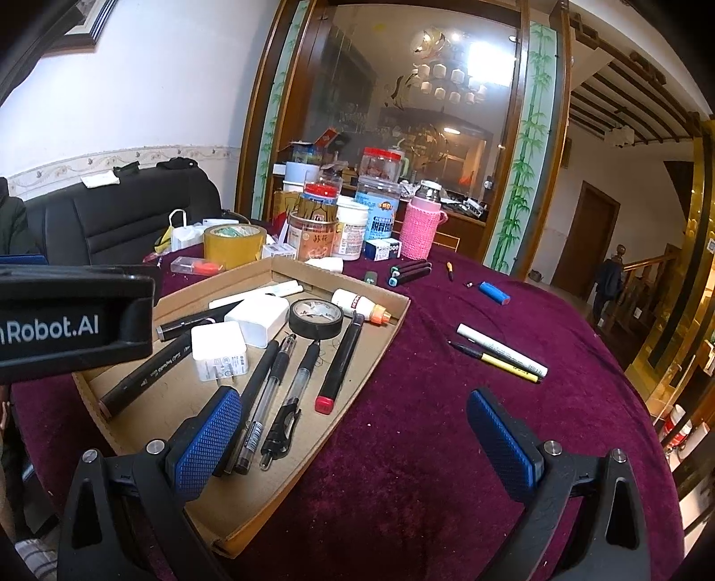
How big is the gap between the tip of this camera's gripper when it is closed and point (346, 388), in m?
0.10

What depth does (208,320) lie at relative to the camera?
0.25 metres

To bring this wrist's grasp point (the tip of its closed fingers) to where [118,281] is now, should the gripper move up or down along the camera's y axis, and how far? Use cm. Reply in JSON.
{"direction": "up", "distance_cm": 4.3}

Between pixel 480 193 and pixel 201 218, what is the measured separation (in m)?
1.51

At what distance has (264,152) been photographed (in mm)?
1514

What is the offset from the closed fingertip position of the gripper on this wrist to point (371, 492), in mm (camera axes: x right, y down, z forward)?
(11, 85, 22)

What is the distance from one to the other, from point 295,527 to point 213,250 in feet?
1.27

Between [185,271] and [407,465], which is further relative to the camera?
[185,271]

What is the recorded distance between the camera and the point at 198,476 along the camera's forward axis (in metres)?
0.06

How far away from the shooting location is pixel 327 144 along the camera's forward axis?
1357 millimetres

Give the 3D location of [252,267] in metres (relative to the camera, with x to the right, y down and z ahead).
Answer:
(-0.134, -0.054, 0.347)

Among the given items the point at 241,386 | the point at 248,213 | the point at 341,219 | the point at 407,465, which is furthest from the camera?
the point at 248,213

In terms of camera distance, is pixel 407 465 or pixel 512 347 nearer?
pixel 407 465

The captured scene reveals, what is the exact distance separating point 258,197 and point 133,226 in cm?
93.0

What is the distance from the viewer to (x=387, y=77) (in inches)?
45.06

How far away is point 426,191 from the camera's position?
55.9 cm

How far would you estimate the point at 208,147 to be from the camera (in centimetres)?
138.7

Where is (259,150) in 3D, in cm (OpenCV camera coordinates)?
(-61.3, -103.7, 152.6)

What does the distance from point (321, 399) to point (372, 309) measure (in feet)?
0.49

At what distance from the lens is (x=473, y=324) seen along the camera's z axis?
0.40 m

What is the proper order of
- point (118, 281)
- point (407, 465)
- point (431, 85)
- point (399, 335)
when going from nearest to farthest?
1. point (118, 281)
2. point (407, 465)
3. point (399, 335)
4. point (431, 85)

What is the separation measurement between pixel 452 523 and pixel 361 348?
0.19 meters

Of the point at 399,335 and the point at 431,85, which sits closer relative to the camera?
the point at 399,335

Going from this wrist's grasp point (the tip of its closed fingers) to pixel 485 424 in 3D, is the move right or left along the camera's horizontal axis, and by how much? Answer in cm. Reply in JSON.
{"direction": "right", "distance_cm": 4.8}

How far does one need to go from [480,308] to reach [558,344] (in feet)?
0.57

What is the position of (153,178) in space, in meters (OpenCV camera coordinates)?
(-0.954, -0.619, 0.953)

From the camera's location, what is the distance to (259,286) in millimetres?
363
